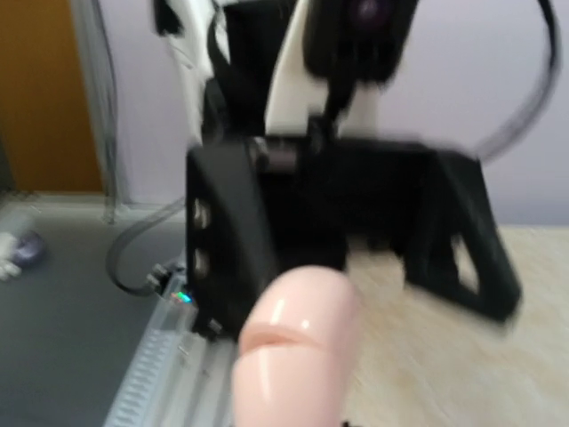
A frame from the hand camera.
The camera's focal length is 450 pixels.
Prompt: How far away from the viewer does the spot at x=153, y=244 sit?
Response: around 27.4 inches

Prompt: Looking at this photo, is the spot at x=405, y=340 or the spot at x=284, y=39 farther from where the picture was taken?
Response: the spot at x=405, y=340

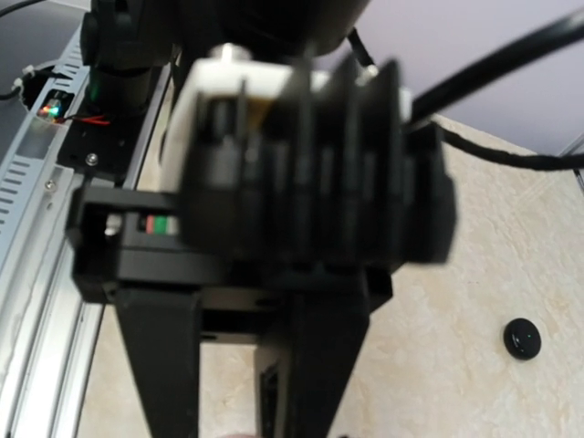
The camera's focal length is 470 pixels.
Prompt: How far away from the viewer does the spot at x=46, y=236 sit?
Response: around 14.7 inches

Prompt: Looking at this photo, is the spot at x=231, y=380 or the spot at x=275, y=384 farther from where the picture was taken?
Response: the spot at x=231, y=380

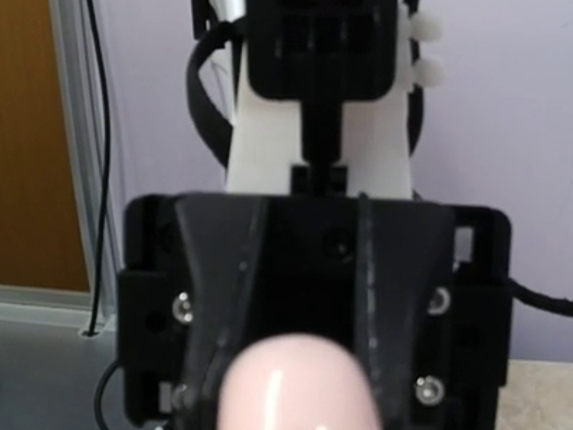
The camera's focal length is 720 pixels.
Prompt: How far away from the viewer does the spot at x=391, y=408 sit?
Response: around 3.9 inches

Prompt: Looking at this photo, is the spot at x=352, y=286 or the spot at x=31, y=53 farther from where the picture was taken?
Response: the spot at x=31, y=53

